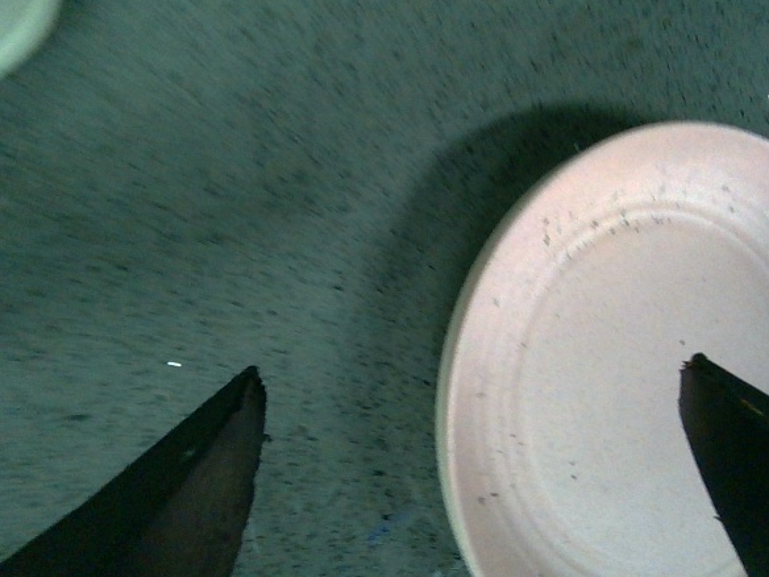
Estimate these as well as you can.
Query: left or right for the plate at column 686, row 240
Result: right
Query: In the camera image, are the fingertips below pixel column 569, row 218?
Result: yes
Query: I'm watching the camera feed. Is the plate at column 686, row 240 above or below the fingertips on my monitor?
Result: above
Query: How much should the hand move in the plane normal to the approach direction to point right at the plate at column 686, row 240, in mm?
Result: right: 109 mm; down: 35 mm
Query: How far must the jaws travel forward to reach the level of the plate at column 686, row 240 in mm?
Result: 129 mm
